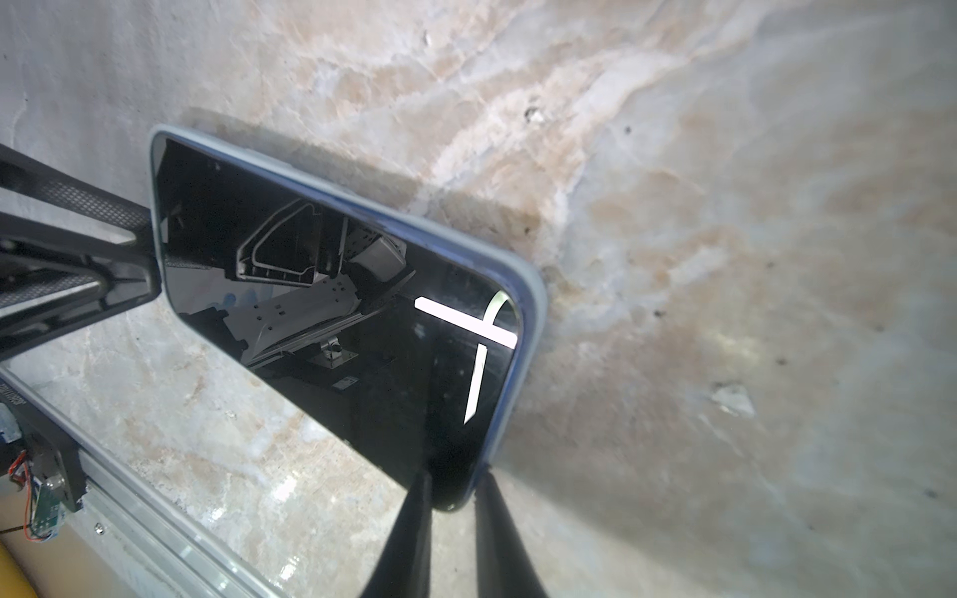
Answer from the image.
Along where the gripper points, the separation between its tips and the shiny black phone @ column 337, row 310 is 2.7 centimetres.
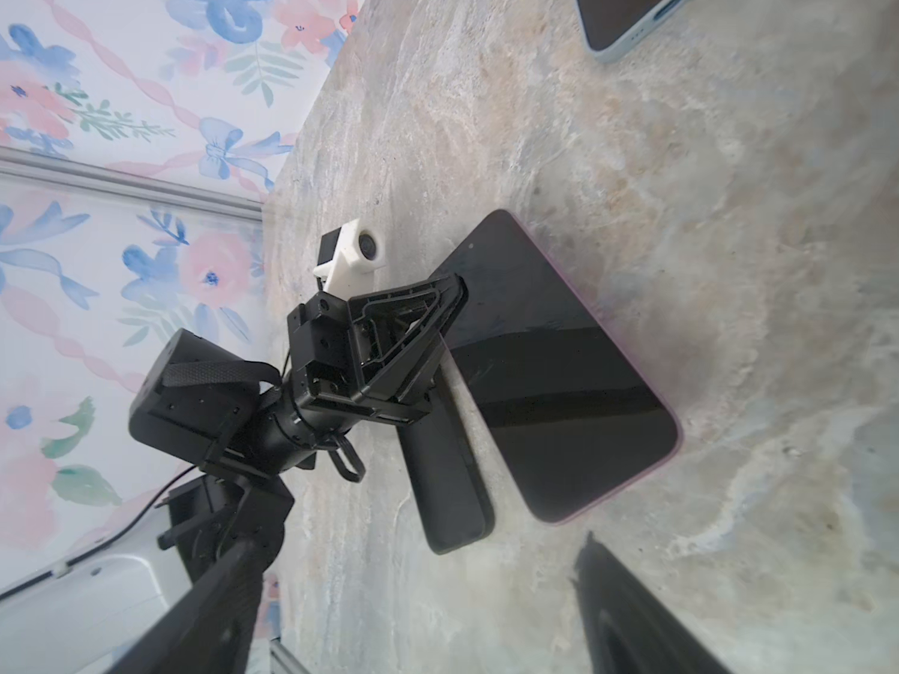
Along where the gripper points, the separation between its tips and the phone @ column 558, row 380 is 9.9 centimetres.
